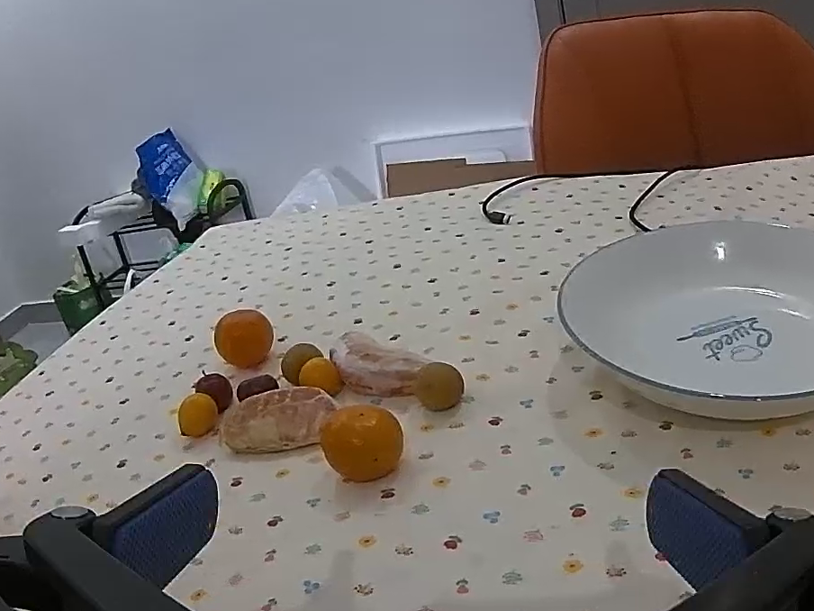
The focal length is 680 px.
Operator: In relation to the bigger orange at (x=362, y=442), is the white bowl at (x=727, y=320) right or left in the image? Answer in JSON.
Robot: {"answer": "right"}
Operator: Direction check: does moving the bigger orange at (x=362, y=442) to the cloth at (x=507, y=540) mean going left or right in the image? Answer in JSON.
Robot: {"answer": "right"}
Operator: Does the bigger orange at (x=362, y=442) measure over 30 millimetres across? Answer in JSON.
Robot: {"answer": true}
